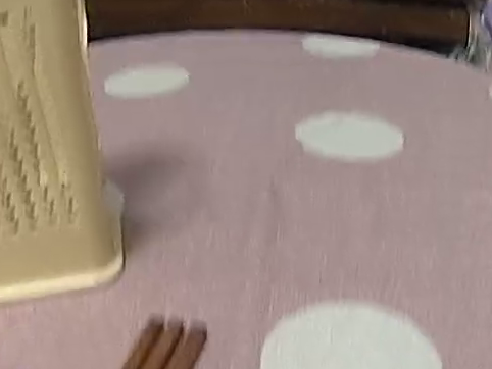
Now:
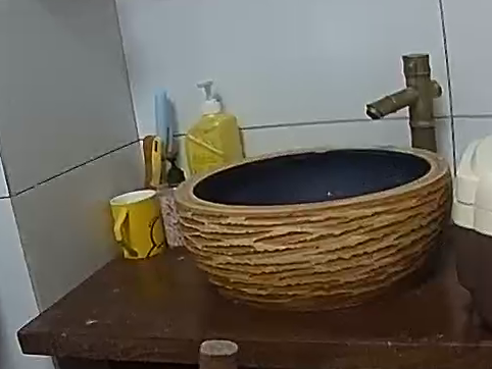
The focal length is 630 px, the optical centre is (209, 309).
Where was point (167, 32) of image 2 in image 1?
out of view
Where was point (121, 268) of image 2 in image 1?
out of view
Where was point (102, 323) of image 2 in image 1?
out of view
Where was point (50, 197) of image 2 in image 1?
out of view
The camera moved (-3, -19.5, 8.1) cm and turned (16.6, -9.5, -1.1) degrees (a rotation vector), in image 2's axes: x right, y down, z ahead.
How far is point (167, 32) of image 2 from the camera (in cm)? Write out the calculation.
Match in image 1: out of view, so can't triangulate
Estimated depth ≈ 108.6 cm
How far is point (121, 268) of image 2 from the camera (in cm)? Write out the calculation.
Match in image 1: out of view, so can't triangulate
Estimated depth ≈ 105.9 cm
